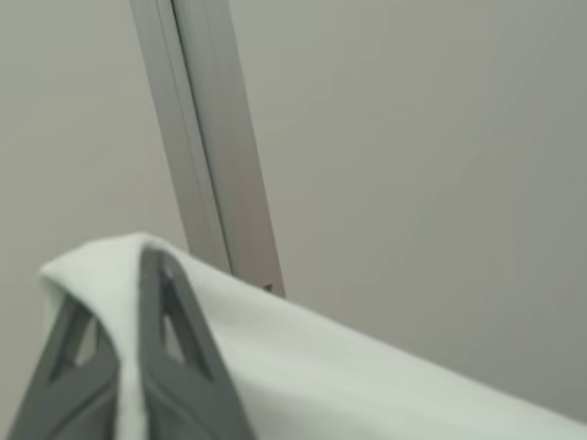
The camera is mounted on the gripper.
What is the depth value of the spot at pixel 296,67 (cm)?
54.0 cm.
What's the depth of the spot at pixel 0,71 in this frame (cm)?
Roughly 43.1 cm.
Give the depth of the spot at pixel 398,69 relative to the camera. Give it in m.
About 0.586 m from the camera.
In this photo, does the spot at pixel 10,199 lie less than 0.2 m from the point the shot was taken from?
no
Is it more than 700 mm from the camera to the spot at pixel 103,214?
no
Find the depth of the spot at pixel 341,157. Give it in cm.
Depth: 56.9 cm.
